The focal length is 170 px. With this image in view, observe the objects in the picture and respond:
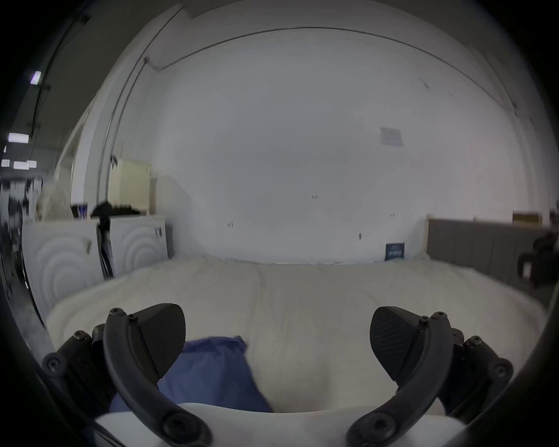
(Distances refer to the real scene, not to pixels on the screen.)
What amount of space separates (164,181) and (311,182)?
1.370 meters

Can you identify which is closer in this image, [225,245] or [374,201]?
[374,201]

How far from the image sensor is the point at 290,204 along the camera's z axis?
117.9 cm

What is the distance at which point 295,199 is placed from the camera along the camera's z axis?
3.845 feet

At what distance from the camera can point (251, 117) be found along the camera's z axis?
1173 millimetres

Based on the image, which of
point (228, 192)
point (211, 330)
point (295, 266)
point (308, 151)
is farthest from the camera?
point (228, 192)

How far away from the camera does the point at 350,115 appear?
1.065m

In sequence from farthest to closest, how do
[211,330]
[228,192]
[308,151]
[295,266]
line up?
[228,192]
[308,151]
[295,266]
[211,330]

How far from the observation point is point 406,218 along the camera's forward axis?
3.467 ft

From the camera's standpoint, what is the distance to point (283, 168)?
1170 mm

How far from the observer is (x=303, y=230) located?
46.32 inches

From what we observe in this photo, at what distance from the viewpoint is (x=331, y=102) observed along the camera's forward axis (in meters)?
1.077

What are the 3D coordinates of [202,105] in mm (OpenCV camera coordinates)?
(-757, -1165, 1230)

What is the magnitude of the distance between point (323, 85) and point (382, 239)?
137.0 centimetres

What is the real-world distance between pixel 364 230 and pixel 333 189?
37.9 centimetres

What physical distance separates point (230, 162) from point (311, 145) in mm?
640

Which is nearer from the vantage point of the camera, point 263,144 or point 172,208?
point 263,144

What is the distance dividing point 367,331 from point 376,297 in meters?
0.226

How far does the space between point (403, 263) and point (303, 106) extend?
4.583 feet

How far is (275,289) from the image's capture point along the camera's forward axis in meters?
0.686

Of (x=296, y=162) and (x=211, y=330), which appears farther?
(x=296, y=162)

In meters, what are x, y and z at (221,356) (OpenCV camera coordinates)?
(-0.127, 0.288, 0.271)

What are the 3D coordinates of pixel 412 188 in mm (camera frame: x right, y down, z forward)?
(1064, -288, 1032)
